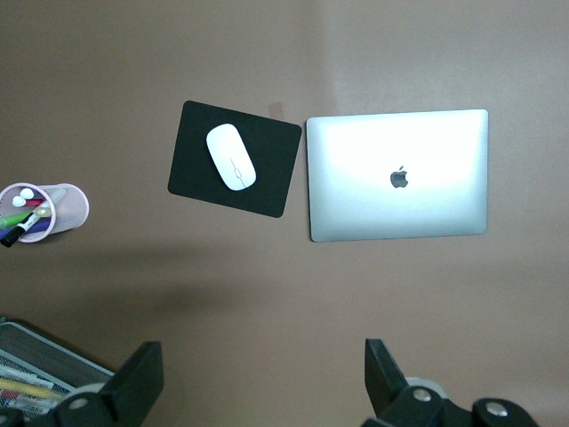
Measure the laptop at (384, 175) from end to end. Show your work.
Real span ≈ 30.1 cm
Endpoints: (309, 179), (486, 171)
Span in the image = sqrt((486 - 309)^2 + (179 - 171)^2) = 177 px
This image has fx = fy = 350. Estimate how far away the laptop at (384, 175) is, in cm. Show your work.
Distance from the camera = focal length * real span / span in the image = 350 * 30.1 / 177 = 59.5 cm
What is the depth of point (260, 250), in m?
0.612
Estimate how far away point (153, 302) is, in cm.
62.8
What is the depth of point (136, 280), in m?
0.624
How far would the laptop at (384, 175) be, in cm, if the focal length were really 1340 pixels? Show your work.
Distance from the camera = focal length * real span / span in the image = 1340 * 30.1 / 177 = 227.9 cm
